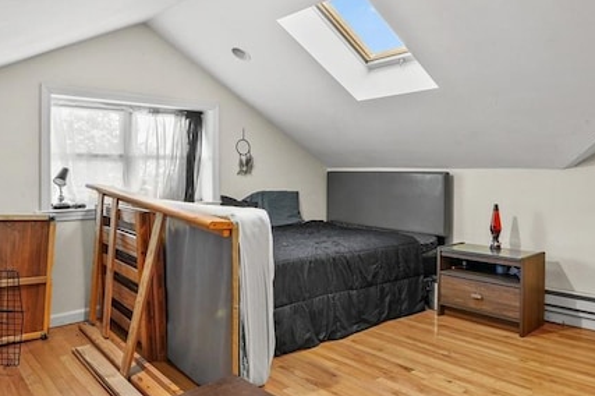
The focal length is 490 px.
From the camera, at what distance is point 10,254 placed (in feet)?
11.4

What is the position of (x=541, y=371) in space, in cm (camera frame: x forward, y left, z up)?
(283, -145, -103)

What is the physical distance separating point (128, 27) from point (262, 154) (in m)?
1.69

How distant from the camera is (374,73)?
388 centimetres

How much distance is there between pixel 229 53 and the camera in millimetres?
4151

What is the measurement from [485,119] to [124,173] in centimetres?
304

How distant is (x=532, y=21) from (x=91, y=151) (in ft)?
11.5

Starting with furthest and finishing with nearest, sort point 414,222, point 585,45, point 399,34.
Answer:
point 414,222, point 399,34, point 585,45

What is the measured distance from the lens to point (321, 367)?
3004 mm

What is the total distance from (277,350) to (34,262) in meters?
1.83

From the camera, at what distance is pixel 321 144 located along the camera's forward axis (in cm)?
508

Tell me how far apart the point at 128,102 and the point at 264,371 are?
106 inches

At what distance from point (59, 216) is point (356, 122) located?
2.52 metres

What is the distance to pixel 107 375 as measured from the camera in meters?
2.82

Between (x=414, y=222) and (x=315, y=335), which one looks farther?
(x=414, y=222)

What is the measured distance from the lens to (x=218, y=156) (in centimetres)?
475

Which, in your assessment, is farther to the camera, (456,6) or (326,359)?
(326,359)

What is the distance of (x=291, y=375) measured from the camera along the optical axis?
2889mm

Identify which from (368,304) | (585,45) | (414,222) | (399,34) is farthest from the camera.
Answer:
(414,222)

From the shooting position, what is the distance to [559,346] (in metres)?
3.22

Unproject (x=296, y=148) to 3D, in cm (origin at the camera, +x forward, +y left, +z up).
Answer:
(533, 1, 54)

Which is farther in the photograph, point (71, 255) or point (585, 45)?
point (71, 255)

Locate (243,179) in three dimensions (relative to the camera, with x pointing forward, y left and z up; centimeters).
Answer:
(495, 53, 19)
